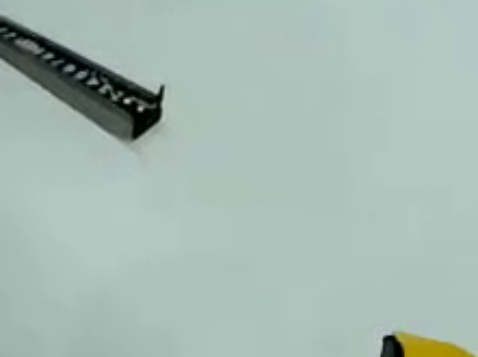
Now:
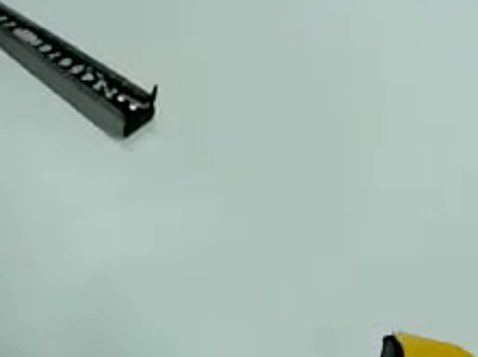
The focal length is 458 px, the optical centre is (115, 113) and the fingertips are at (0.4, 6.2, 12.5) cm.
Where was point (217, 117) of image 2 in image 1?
[222, 117]
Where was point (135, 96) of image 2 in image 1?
[142, 97]
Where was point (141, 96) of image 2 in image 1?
[148, 97]
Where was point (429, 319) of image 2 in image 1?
[432, 321]
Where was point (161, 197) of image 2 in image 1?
[173, 197]
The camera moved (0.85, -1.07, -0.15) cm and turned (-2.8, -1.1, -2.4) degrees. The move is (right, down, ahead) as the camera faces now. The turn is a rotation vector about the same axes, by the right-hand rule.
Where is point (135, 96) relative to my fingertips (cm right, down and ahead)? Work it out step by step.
In image 1: (142, 97)
Lens distortion: small
With the camera's turn undone = (142, 97) rotated by (2.8, 1.1, 2.4) degrees = (152, 76)
Shift in y = 76 - 96 = -20 px
Pixels from centre = 76 - 113 = -37 px
Depth = (focal length * move down - pixels from centre * move ahead) / shift = (458 * (-1.07) - (-37) * (-0.15)) / (-20) = (-490.06 - 5.55) / (-20) = -495.61 / (-20) = 24.8 cm
Right of the camera = (x - centre x) * depth / focal length = (135 - 115) * 24.8 / 458 = 1.1 cm
Down from the camera = (y - centre y) * depth / focal length = (96 - 113) * 24.8 / 458 = -0.9 cm
From the fingertips = (right, down, depth) - fingertips = (1.1, -0.9, 24.8) - (0.4, 6.2, 12.5) = (0.7, -7.1, 12.3) cm
Between the fingers? no
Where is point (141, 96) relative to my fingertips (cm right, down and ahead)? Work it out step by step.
In image 1: (148, 97)
Lens distortion: small
With the camera's turn undone = (148, 97) rotated by (2.8, 1.1, 2.4) degrees = (158, 76)
Shift in y = 76 - 96 = -20 px
Pixels from centre = 76 - 113 = -37 px
Depth = (focal length * move down - pixels from centre * move ahead) / shift = (458 * (-1.07) - (-37) * (-0.15)) / (-20) = (-490.06 - 5.55) / (-20) = -495.61 / (-20) = 24.8 cm
Right of the camera = (x - centre x) * depth / focal length = (141 - 115) * 24.8 / 458 = 1.4 cm
Down from the camera = (y - centre y) * depth / focal length = (96 - 113) * 24.8 / 458 = -0.9 cm
From the fingertips = (right, down, depth) - fingertips = (1.4, -0.9, 24.8) - (0.4, 6.2, 12.5) = (1.0, -7.1, 12.3) cm
Between the fingers? no
